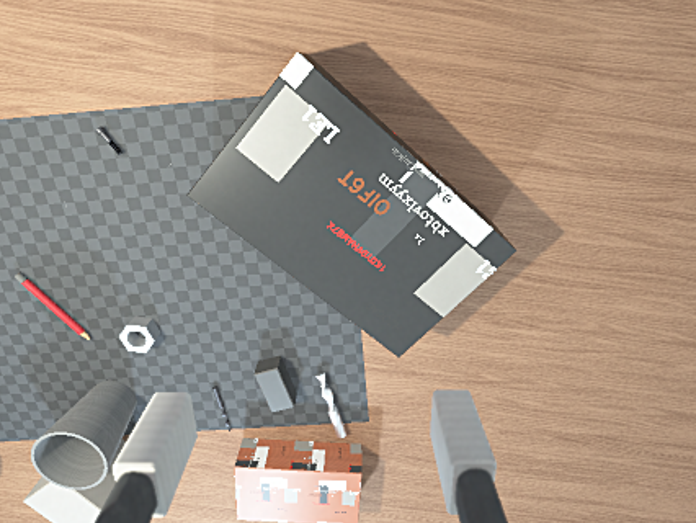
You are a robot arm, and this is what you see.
how far do I still have to push forward to be even with the box near (350, 208)
24.6 cm

In the wrist cam, what up/down offset separates the end effector's pointing axis from the bolt near (108, 139)?
1.8 cm up

Determine how far the end effector tips are from the drill bit near (221, 406).
44.5 cm

How far am I from the block near (275, 383), measured at the fingertips?
38.4 cm

With respect to the gripper, is the box near (350, 208) located on the left or on the right?
right

lateral delta fingertips to the bolt near (108, 139)
20.9 cm left

What's the lateral misalignment of the cup near (92, 425) relative to the jaws?
24.1 cm left

